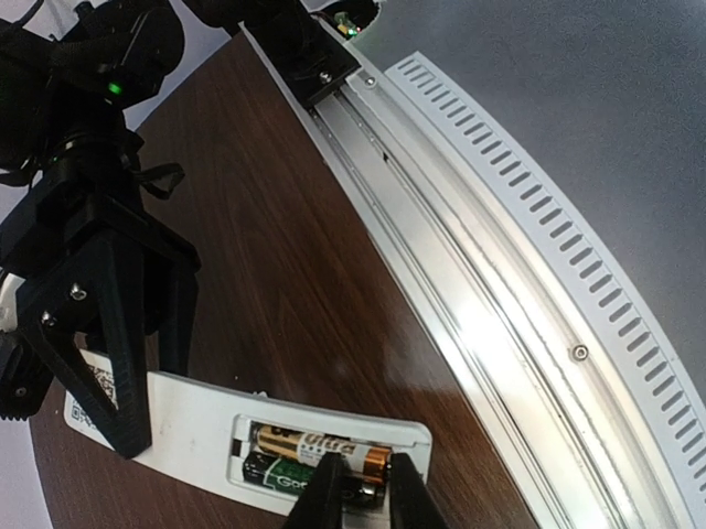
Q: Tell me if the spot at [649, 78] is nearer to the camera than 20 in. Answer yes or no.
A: Yes.
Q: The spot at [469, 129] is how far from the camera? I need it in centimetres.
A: Around 25.8 cm.
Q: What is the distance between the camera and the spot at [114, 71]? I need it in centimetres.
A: Around 15.1 cm.
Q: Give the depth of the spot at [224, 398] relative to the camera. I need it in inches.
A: Around 4.3 in.
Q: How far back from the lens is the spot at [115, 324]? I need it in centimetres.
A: Around 10.8 cm.
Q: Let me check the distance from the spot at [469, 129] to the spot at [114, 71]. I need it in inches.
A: Around 9.5 in.
